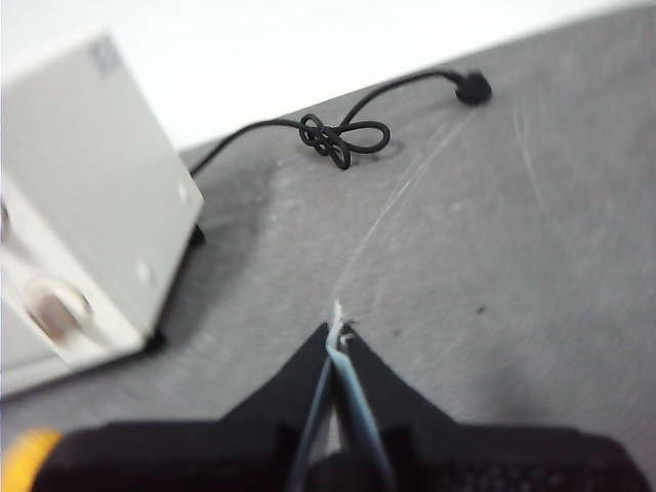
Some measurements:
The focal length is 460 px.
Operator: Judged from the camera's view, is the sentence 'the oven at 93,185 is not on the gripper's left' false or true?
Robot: false
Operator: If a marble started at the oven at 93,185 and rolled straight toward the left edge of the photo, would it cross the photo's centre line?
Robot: no
